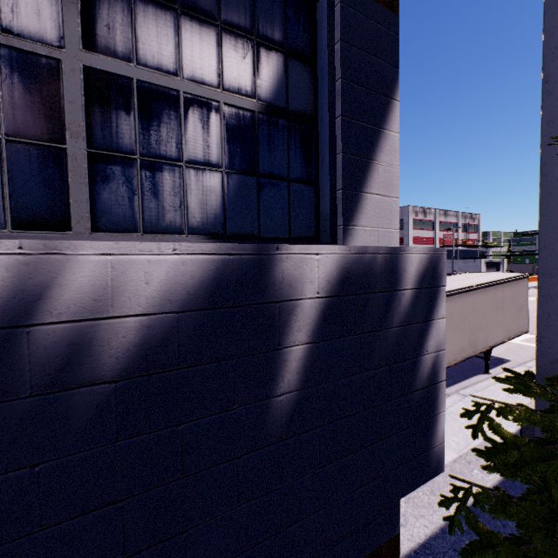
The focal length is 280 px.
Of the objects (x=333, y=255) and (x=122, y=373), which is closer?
(x=122, y=373)

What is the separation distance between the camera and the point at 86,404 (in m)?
0.89

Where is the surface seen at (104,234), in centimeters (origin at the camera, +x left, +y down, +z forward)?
(74, -19, 118)

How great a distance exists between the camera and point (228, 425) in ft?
3.70

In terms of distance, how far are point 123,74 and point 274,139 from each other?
2.43ft

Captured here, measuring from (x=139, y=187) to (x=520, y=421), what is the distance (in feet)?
7.83

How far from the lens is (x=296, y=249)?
1.25 meters

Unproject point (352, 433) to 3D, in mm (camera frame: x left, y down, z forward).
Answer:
(-385, 809, 1459)

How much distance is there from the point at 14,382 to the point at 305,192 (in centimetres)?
150

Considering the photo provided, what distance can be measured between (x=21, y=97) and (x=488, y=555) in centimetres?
307

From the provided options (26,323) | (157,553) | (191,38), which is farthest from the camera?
(191,38)

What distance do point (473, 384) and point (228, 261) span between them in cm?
1326

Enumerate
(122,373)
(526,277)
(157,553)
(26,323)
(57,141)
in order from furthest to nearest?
(526,277)
(57,141)
(157,553)
(122,373)
(26,323)

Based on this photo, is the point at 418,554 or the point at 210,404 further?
the point at 418,554

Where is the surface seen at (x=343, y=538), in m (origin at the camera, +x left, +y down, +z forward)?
(-0.40, 1.60, 1.72)

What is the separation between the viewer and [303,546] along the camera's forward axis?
4.36 ft

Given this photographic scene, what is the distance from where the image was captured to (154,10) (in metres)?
1.25

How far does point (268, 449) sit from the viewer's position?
4.00 ft

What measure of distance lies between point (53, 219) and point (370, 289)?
146 centimetres

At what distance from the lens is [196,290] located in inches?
41.3

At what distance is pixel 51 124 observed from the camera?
42.9 inches

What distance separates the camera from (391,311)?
1570 millimetres

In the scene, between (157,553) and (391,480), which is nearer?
(157,553)
